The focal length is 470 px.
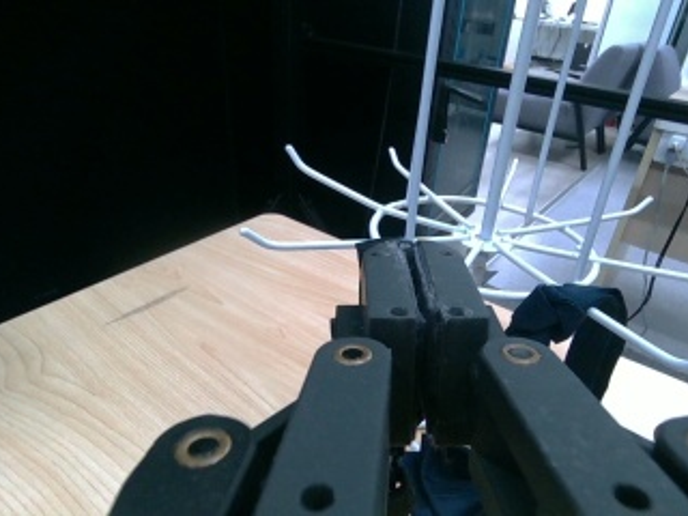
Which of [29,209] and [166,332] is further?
[29,209]

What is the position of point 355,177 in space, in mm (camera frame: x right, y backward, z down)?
(41, -1503, -259)

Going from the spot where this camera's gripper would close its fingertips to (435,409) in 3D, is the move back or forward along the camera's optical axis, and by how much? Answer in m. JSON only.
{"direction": "back", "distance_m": 0.031}

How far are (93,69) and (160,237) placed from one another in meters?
0.461

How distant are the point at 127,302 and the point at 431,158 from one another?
1243 mm

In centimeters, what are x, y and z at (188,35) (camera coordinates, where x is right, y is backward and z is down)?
(-38.6, -118.3, -55.5)

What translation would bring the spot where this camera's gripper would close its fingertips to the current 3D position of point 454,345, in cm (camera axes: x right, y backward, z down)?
(0.3, 3.5, 0.8)

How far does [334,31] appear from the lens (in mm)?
1349

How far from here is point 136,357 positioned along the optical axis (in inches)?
16.49

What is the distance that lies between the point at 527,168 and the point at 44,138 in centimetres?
266.1

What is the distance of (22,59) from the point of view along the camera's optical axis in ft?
3.063

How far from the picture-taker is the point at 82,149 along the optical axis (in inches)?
42.43

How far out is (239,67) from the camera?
133.9 cm

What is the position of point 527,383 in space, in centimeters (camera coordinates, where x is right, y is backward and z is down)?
(2.5, -6.3, 1.7)

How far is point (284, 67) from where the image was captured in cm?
138.4

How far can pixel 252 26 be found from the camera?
4.340ft

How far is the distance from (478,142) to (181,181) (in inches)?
47.98

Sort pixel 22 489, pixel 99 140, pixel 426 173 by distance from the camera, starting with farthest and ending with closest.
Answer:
pixel 426 173 → pixel 99 140 → pixel 22 489

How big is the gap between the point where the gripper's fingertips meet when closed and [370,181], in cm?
139.3

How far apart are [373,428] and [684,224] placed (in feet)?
4.974

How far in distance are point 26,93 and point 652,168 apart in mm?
1509

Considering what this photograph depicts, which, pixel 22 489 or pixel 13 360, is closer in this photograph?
pixel 22 489

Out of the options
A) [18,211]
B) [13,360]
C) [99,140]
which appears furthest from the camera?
[99,140]

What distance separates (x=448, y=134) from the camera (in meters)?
1.617

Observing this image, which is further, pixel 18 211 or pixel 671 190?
pixel 671 190

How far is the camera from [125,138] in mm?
1149

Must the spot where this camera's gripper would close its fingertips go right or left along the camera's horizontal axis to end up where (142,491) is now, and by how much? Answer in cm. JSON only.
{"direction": "left", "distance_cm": 3.7}
